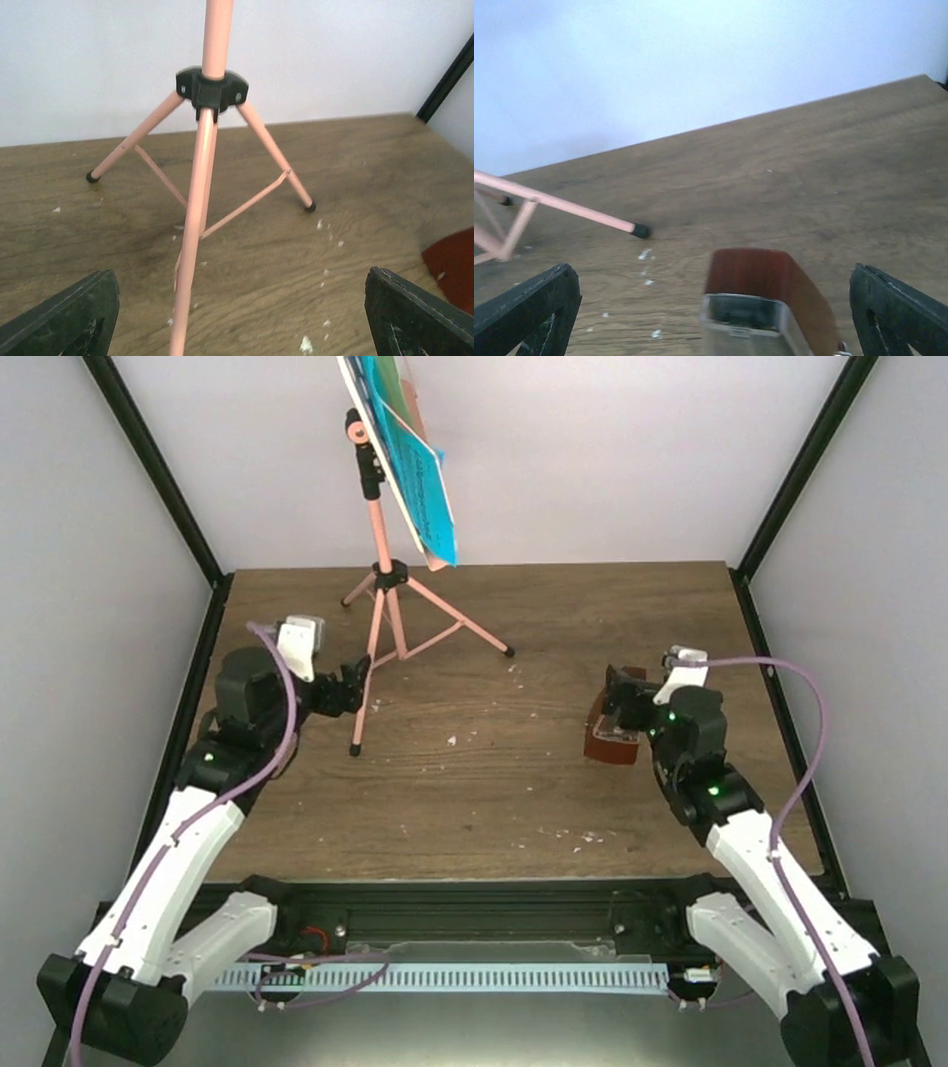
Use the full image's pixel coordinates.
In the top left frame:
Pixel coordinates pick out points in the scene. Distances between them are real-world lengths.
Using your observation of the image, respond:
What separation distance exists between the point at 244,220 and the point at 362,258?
0.645 ft

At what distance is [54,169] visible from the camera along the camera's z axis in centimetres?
48.8

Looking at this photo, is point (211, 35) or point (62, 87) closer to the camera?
point (211, 35)

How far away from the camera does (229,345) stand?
0.34 m

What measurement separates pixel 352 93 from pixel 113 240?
621mm

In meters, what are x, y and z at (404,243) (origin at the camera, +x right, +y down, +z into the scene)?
(0.283, 0.108, 0.493)

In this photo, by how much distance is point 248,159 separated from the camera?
58.2 cm

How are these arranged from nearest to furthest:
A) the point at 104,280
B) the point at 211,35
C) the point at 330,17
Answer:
1. the point at 104,280
2. the point at 211,35
3. the point at 330,17

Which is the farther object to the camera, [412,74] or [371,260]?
[412,74]

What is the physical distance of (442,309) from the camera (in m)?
0.06

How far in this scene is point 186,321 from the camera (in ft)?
0.84

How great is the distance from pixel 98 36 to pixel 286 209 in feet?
1.34

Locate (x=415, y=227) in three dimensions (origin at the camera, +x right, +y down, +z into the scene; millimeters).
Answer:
(319, 85, 524)

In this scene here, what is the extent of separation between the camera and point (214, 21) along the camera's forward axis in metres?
0.20

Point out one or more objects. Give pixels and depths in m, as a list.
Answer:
- black hub (212,87): 0.229 m

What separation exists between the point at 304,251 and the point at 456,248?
0.22 m

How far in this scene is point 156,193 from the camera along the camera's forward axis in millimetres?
487

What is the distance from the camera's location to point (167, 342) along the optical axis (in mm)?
335
